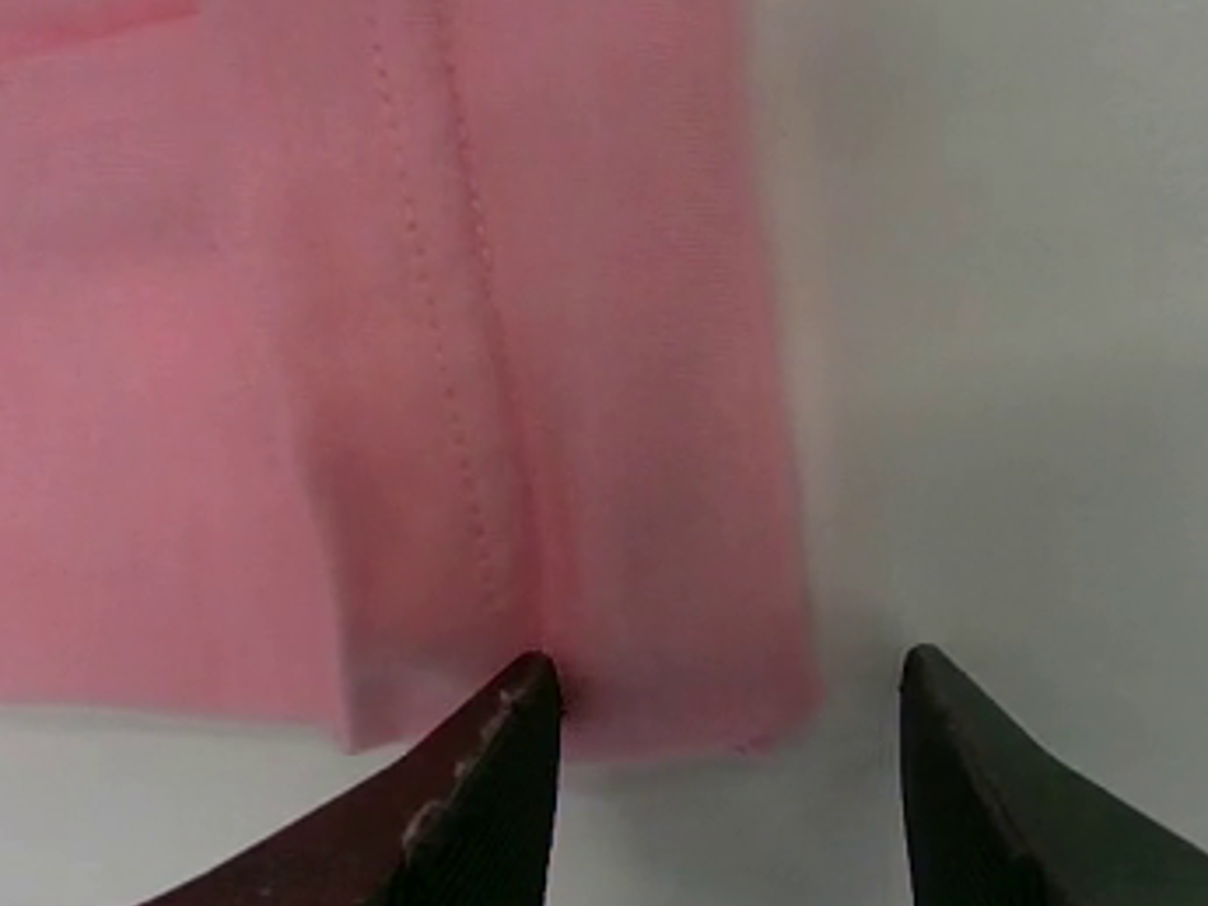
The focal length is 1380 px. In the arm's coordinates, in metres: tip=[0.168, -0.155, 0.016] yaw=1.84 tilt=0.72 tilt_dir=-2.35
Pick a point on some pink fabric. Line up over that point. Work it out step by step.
Pink fabric: pixel (180, 267)
Where the gripper would land: (750, 652)
Gap right in the picture ≈ -0.073 m
Gap up in the picture ≈ 0.042 m
Picture right, in the arm's axes = (cos(yaw), sin(yaw)) = (cos(1.84), sin(1.84)) = (-0.266, 0.964)
Picture up, in the arm's axes = (-sin(yaw), cos(yaw)) = (-0.964, -0.266)
Move = gap right * picture right + gap up * picture up = -0.073 * (-0.266, 0.964) + 0.042 * (-0.964, -0.266) = (-0.021, -0.082) m
Target = tip + move = (0.168, -0.155) + (-0.021, -0.082) = (0.147, -0.237) m
Distance to move = sqrt((-0.021)^2 + (-0.082)^2) = 0.085 m
Lined up to begin with (within 0.02 m)? 0.085 >= 0.02, so no
